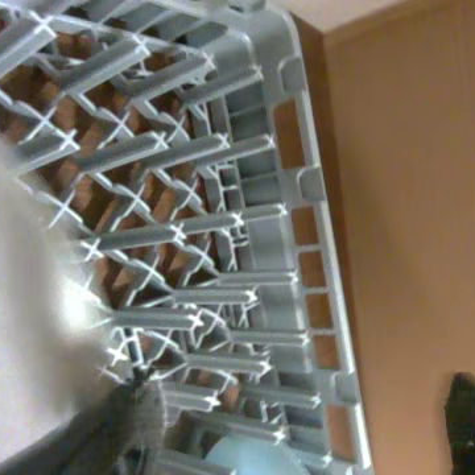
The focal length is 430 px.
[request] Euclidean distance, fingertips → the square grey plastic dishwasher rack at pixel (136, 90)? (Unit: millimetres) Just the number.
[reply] 304
